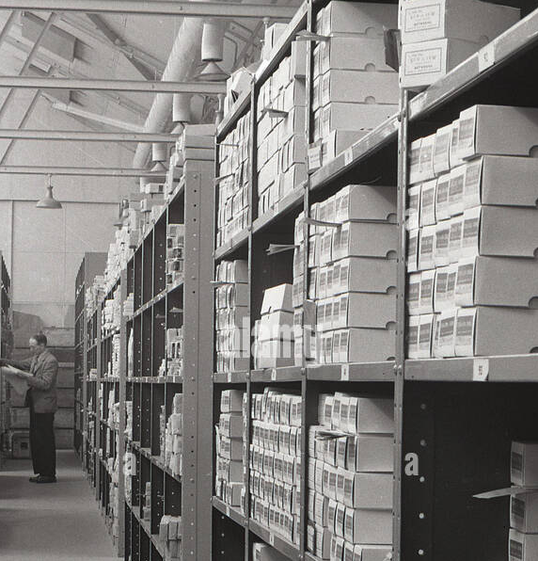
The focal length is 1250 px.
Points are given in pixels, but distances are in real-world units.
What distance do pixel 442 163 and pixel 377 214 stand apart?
0.65 metres

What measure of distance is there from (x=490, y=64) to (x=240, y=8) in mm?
8342

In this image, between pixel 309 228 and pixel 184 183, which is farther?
pixel 184 183

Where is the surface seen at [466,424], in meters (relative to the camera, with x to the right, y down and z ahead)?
(0.41, 0.30, 2.58)

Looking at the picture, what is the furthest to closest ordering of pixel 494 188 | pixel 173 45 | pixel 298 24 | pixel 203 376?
1. pixel 173 45
2. pixel 203 376
3. pixel 298 24
4. pixel 494 188

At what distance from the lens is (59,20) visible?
15.7m

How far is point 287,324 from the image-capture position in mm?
3858

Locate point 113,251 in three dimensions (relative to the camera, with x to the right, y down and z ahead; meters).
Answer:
(-1.66, -0.30, 13.46)

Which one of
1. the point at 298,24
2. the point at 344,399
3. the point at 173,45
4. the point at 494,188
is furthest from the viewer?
the point at 173,45

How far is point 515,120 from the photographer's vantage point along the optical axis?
7.50 feet

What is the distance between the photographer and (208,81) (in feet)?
43.3

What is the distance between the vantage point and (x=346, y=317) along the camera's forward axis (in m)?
3.08

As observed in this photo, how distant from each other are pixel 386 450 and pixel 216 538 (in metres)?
2.35

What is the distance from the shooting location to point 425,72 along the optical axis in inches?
99.7

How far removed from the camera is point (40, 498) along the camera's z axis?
1532 centimetres

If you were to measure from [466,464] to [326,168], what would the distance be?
914 mm

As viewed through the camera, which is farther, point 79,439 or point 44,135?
point 79,439

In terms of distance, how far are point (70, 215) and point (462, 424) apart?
21.6 m

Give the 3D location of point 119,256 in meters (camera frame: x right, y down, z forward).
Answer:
(-1.35, -0.21, 11.39)

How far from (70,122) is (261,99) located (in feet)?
61.4

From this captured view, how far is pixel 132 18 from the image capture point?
14095 millimetres

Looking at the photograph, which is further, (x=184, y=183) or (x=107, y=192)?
(x=107, y=192)

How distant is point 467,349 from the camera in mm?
2257
